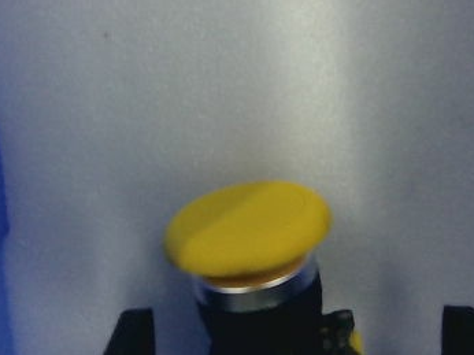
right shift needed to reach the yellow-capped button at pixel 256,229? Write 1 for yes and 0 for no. 0
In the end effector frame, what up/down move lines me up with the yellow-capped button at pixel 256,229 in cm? up 3.1cm
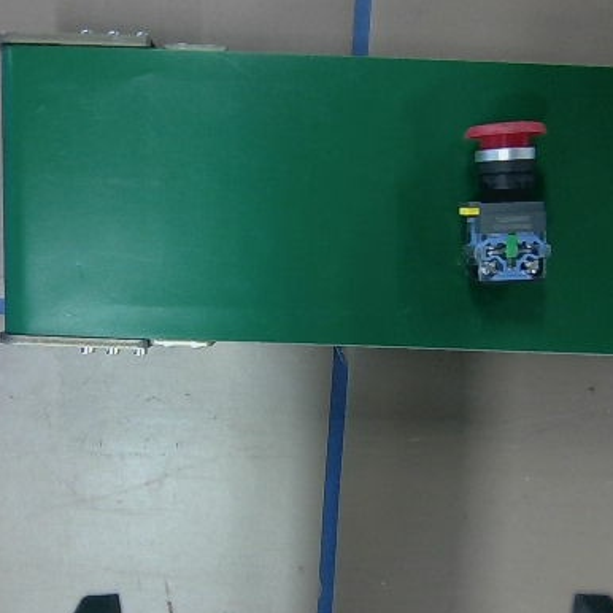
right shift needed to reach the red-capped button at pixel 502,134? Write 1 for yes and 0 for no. 1
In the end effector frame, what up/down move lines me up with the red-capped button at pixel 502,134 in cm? up 13.9cm
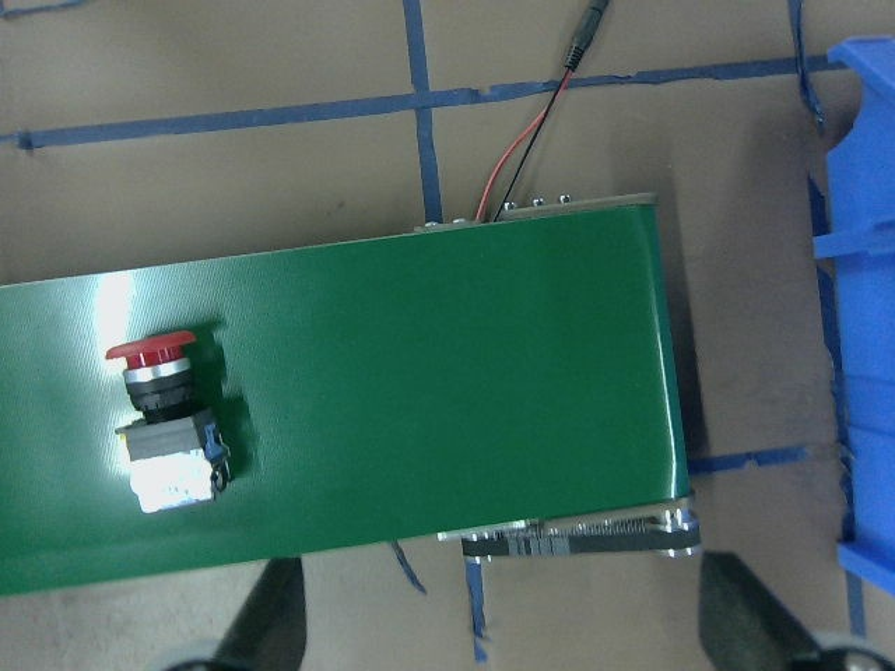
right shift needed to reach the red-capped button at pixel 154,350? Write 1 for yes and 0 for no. 0
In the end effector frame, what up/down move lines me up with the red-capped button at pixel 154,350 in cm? up 3.5cm
